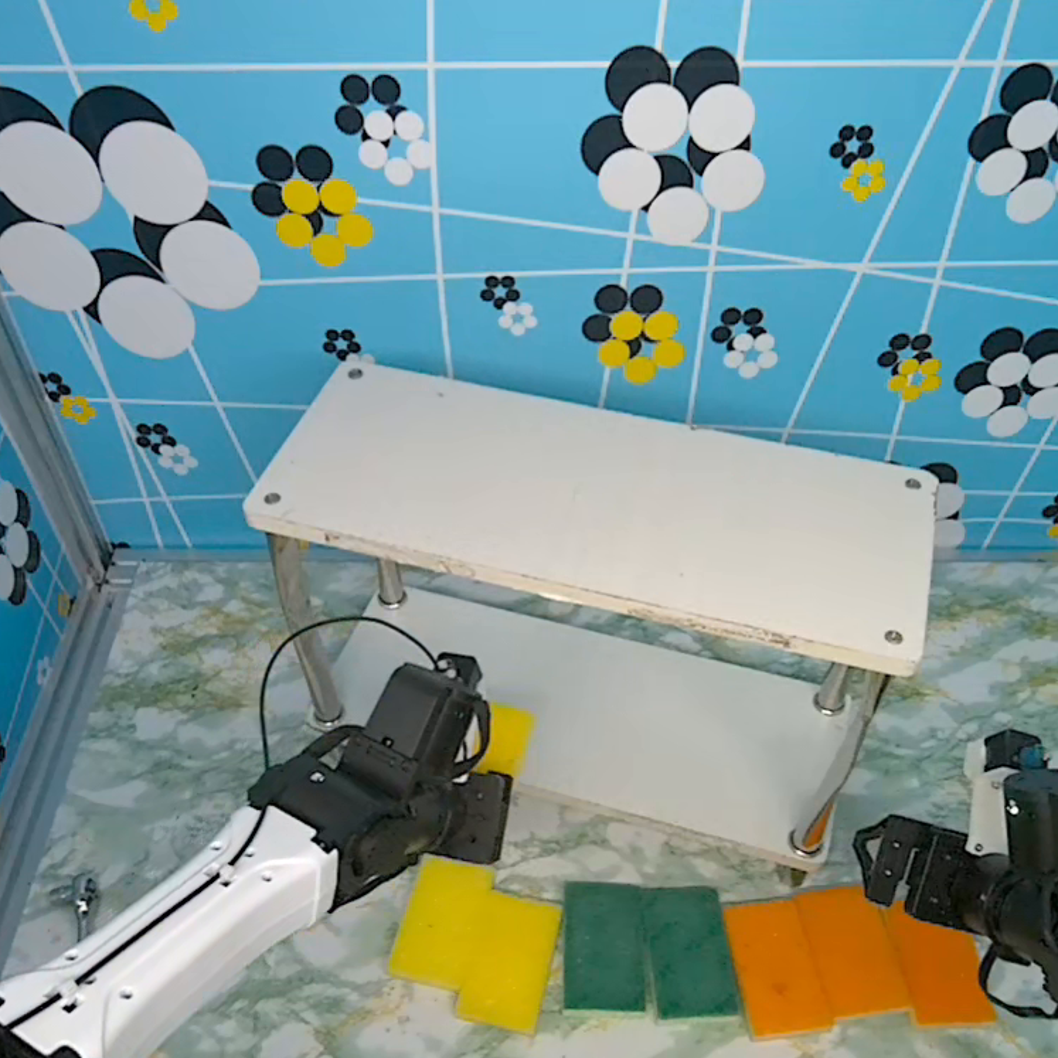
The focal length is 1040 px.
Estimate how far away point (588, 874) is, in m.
0.972
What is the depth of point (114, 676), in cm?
112.6
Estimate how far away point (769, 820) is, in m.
0.935
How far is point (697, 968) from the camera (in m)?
0.897
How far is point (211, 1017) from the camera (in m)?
0.891
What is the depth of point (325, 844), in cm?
56.7
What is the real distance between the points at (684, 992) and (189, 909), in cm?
50.3
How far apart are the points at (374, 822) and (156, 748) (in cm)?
55.9
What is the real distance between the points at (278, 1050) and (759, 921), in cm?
42.9
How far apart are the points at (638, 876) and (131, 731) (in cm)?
54.0
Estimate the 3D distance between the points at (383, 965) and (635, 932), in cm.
22.3
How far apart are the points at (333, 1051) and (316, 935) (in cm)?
10.7
